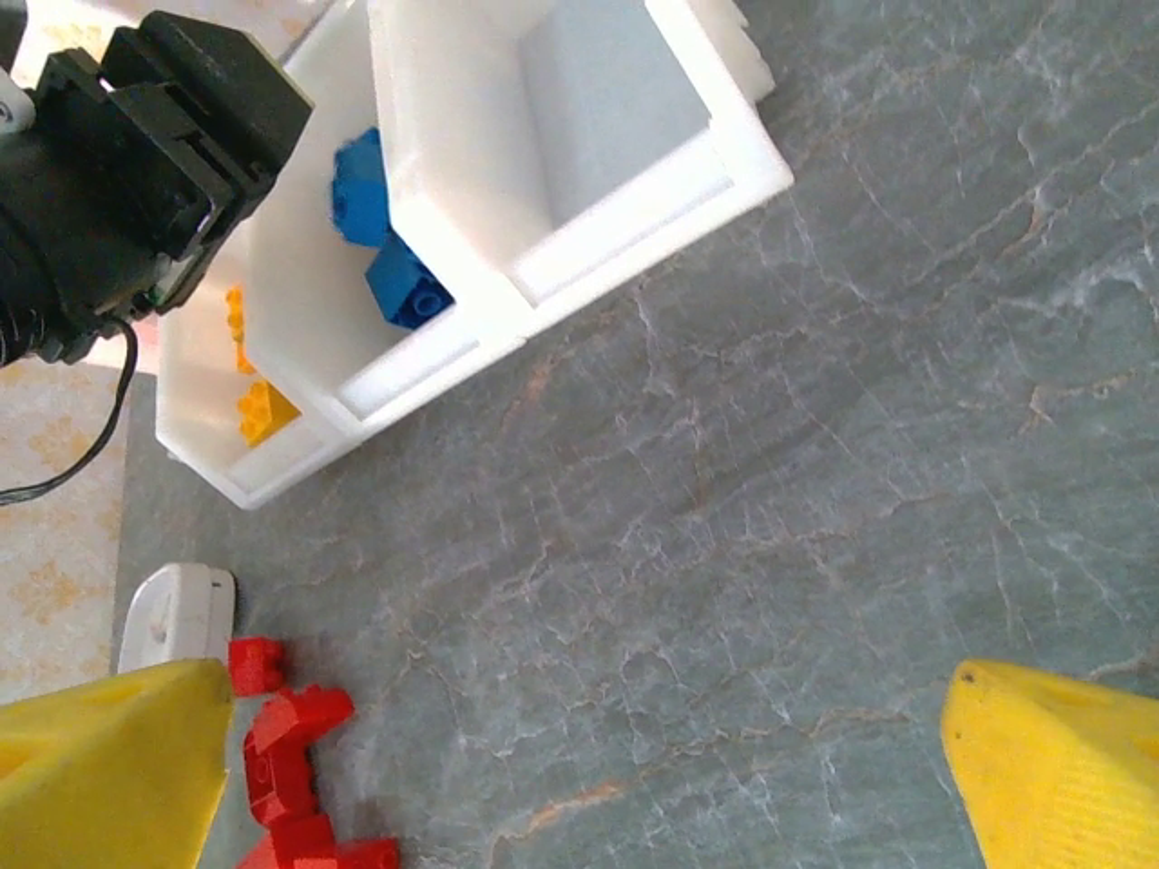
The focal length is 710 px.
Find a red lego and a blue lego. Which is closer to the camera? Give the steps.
Red lego: pixel (256, 656), depth ≈ 40.2 cm
Blue lego: pixel (359, 172), depth ≈ 33.9 cm
Depths: 33.9 < 40.2
Closer to the camera: blue lego
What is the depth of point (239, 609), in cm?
47.4
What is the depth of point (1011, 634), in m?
0.19
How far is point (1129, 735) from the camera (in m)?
0.07
